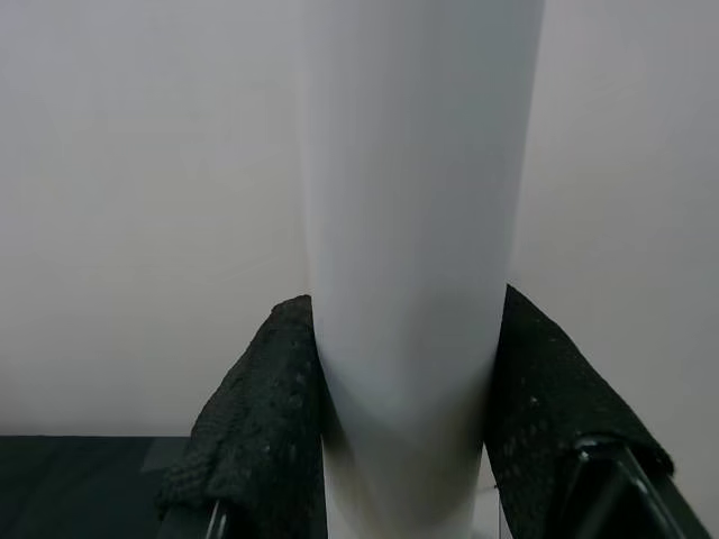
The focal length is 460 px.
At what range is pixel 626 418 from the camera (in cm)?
5.9

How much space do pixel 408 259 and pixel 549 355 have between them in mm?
27

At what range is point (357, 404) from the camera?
70 mm

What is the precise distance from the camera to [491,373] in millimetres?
73

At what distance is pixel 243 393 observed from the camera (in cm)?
6.3

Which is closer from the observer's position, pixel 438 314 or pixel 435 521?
pixel 438 314

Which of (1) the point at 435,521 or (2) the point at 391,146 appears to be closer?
(2) the point at 391,146

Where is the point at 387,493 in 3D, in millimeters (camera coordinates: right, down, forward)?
(4, 38, 78)

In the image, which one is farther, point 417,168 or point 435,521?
point 435,521

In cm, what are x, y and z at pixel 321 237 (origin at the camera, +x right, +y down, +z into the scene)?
(-0.6, -0.4, 6.5)

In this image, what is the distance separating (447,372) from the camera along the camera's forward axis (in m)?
0.07

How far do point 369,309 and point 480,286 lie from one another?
1.6 centimetres

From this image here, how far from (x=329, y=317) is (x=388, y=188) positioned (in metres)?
0.02

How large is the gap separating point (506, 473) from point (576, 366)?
0.064 ft

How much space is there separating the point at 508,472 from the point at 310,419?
0.03m

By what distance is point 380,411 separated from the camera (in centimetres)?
6.9

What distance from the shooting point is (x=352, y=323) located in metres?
0.07

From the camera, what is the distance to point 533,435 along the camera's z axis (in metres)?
0.06

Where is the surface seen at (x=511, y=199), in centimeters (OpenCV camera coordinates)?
(2.0, -1.0, 6.4)

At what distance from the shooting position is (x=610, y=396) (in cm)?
6.1

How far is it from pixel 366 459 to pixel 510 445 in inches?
0.91
